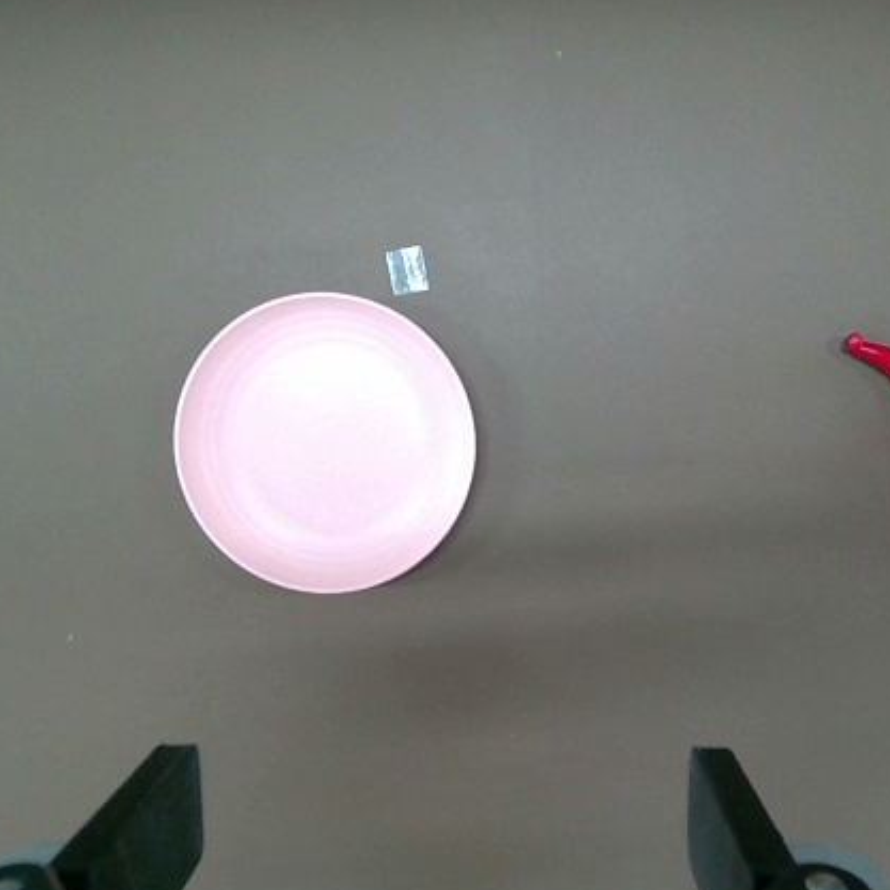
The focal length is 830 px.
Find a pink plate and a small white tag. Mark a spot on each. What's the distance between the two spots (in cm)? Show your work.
Pink plate: at (325, 421), depth ≈ 55.5 cm
Small white tag: at (404, 261), depth ≈ 55.2 cm
Difference in the image plane ≈ 11.9 cm
Depth difference = 55.5 − 55.2 = 0.3 cm
Total distance = √(difference in the image plane² + depth difference²) = √(11.9² + 0.3²) = 11.9 cm
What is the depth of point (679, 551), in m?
0.570
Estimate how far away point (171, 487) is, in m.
0.568
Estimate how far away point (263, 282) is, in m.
0.554
